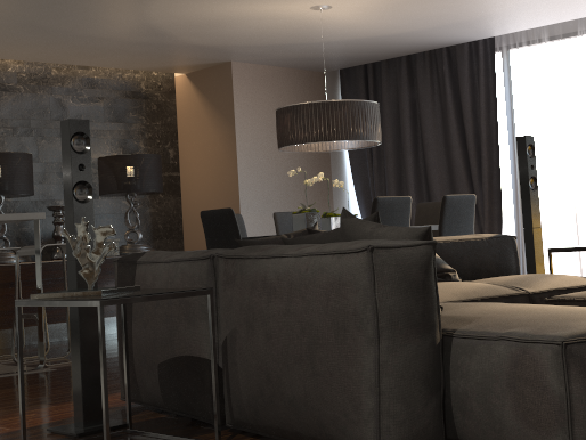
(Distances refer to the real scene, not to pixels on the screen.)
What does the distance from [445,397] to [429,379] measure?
133mm

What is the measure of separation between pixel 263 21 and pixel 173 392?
4.52 metres

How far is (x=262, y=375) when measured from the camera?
11.5ft

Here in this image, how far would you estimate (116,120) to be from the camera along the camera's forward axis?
10.1 metres

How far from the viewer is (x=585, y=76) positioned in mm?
9042

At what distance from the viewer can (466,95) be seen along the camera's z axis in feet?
31.9

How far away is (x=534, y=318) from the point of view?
3.12 metres

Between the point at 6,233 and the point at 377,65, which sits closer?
the point at 6,233

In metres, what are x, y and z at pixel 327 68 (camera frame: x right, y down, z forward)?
(0.37, -1.60, 10.55)

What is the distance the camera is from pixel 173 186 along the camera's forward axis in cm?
1046

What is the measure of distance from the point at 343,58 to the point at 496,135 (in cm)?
171

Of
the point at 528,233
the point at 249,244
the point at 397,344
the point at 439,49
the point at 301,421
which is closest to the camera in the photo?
the point at 397,344

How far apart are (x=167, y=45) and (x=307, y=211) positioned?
239 centimetres

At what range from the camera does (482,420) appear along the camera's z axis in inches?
119

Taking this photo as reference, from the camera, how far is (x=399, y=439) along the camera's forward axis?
3026mm

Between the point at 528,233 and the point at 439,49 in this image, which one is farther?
the point at 439,49

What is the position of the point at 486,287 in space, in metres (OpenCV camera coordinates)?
(0.94, 0.33, 4.82)

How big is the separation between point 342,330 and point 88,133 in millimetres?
1661

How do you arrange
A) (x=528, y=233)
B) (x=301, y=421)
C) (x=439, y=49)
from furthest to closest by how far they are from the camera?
(x=439, y=49) > (x=528, y=233) > (x=301, y=421)

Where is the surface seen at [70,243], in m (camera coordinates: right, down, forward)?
(-0.82, 0.08, 3.82)

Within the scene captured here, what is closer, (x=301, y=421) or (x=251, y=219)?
(x=301, y=421)

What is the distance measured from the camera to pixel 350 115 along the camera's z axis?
24.1 feet

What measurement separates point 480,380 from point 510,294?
1773 millimetres
